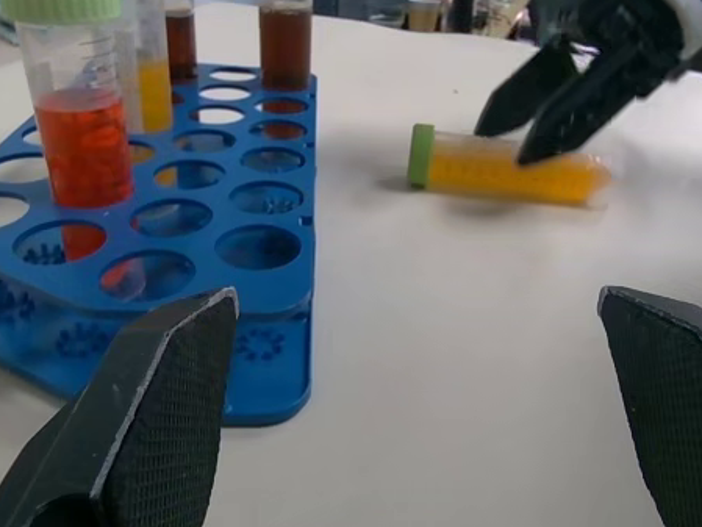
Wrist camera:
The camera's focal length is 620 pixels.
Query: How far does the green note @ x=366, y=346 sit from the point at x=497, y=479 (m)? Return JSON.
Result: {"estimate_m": null}
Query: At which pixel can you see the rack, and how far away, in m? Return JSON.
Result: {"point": [150, 246], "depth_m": 0.196}
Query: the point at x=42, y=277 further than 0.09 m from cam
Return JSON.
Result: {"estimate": true}
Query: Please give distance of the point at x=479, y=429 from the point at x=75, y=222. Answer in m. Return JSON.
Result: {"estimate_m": 0.150}
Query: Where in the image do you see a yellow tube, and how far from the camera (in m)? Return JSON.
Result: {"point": [505, 171], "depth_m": 0.335}
